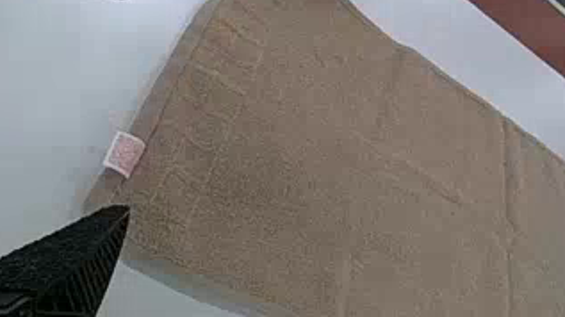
Operator: At what distance from the camera does the small label at pixel (127,146) appear, in cm? Roughly is fine. Format: JSON
Robot: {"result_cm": 28}
Operator: From this vantage point, how far off is the brown terry towel at pixel (337,191), in cm? Roughly is fine. Format: JSON
Robot: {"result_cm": 35}
Operator: How wide do my fingers need to spread to hold the small label at pixel (127,146), in cm? Roughly is fine. Format: JSON
Robot: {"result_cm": 2}
